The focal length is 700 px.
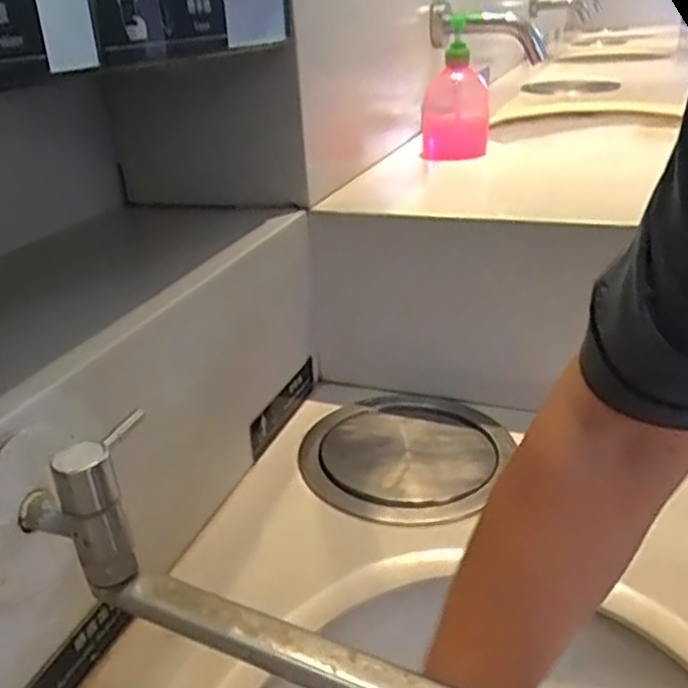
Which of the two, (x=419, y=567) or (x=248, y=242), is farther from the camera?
(x=248, y=242)

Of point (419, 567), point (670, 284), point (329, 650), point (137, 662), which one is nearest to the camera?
point (670, 284)

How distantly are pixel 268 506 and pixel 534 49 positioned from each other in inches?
32.16

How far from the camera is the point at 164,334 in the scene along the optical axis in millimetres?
488

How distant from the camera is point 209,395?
566 mm

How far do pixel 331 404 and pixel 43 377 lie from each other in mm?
369

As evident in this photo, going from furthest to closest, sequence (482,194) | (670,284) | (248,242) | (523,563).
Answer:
(482,194) > (248,242) > (523,563) > (670,284)

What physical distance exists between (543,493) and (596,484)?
2.8 cm

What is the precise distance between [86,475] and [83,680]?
0.189 meters

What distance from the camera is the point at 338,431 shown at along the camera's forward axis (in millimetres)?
683

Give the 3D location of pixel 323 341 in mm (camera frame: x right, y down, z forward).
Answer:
(-22, -2, 716)

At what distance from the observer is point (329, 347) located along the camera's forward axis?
2.369ft

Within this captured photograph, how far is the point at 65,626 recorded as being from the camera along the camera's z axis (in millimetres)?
418

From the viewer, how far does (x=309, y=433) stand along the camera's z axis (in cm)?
68.4

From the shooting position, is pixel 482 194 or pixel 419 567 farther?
pixel 482 194

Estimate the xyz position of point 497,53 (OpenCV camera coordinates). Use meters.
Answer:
(0.361, -0.685, 1.664)

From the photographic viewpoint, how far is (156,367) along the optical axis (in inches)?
19.26

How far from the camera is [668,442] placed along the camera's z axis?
1.135ft

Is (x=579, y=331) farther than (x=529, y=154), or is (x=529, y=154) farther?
(x=529, y=154)

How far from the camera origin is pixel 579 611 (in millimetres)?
362

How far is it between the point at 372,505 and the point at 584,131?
95.2 centimetres

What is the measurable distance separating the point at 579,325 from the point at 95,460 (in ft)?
1.773

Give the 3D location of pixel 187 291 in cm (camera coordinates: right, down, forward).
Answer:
(-11.7, -3.9, 51.3)
